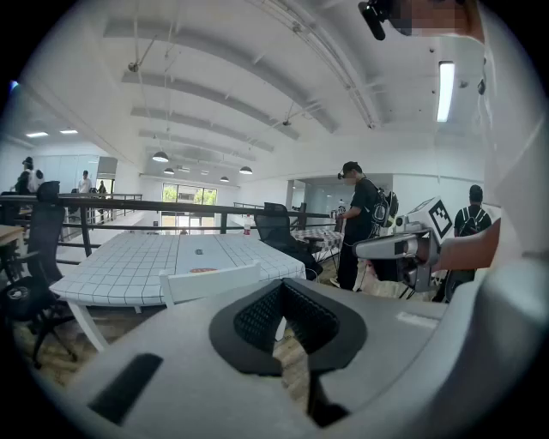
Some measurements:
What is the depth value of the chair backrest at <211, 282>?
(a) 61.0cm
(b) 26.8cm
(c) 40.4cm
c
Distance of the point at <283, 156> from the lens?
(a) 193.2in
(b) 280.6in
a
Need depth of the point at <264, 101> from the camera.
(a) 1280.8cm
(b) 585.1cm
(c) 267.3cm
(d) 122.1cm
c
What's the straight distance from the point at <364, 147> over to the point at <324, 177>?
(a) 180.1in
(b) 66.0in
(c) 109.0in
b
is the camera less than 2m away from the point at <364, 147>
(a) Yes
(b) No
b
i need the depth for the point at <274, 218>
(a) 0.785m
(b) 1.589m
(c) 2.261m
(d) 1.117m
b
